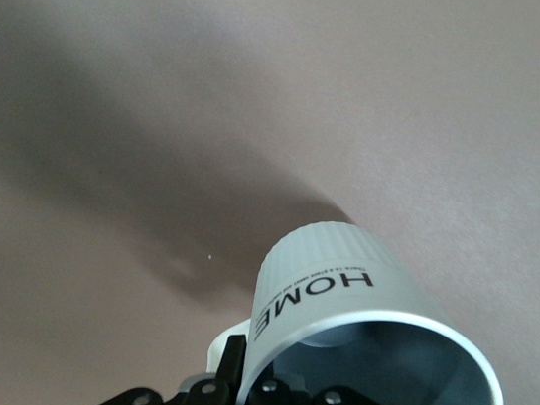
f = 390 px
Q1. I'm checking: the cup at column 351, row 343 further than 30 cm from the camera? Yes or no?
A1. no

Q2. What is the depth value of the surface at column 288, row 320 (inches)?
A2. 4.7 in

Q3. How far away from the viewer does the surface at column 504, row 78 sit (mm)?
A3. 210 mm

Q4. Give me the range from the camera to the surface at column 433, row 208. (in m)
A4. 0.225 m

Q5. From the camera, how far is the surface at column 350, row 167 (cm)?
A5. 22.5 cm

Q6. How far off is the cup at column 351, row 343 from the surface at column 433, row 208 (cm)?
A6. 9.2 cm

